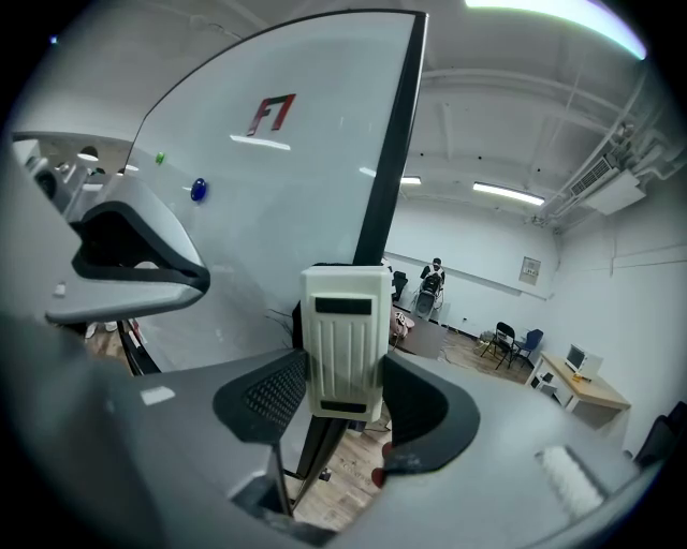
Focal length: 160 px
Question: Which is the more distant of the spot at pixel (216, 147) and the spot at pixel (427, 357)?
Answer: Looks like the spot at pixel (427, 357).

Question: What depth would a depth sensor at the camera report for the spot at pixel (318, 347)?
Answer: 0.08 meters.

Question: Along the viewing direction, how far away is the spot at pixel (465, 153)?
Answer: That's 1.99 meters.

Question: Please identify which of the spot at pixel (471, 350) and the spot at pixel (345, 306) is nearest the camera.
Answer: The closer one is the spot at pixel (345, 306).

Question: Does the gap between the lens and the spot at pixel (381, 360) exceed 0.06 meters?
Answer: yes

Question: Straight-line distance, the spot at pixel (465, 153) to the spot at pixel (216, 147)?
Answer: 3.43 meters or so.

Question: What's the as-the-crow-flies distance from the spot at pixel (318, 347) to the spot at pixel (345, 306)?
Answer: I get 0.03 meters.

